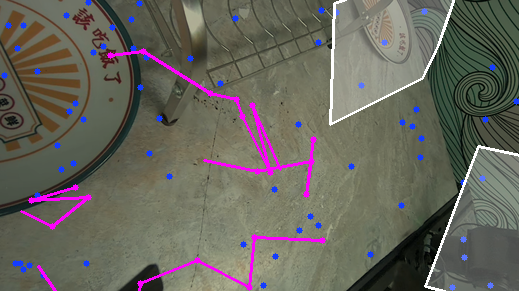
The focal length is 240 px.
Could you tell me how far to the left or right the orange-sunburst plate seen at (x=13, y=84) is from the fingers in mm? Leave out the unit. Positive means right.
-204
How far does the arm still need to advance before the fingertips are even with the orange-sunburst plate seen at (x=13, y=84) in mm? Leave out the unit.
127
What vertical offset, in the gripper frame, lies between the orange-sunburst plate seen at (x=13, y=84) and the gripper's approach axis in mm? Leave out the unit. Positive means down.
-38
